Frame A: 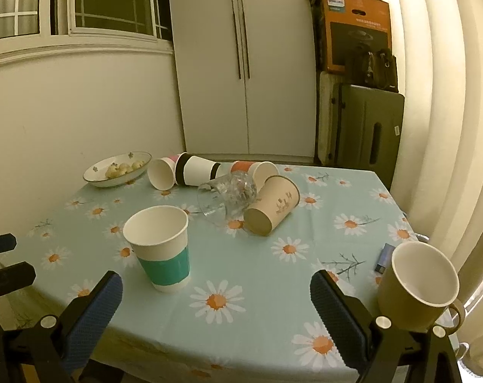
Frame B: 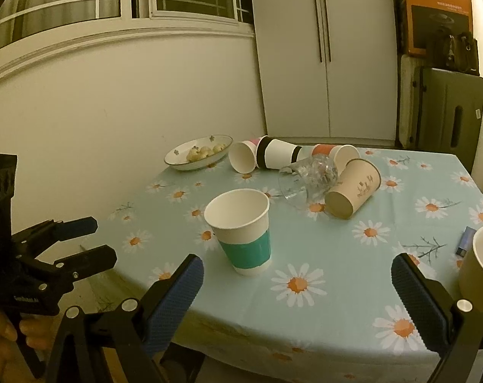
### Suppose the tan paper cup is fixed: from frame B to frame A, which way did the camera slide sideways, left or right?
right

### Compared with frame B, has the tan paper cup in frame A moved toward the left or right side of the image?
left

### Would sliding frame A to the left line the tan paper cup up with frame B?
no

